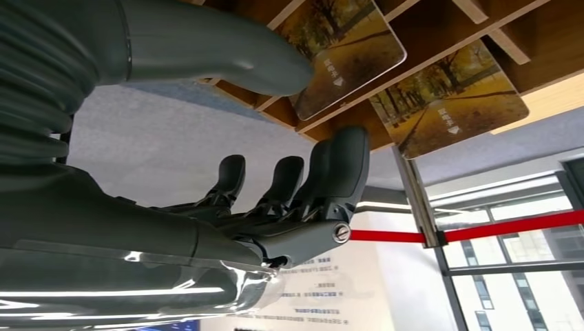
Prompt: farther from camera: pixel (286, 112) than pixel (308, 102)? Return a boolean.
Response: True

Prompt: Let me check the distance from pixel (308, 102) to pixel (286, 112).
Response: Roughly 33 mm.

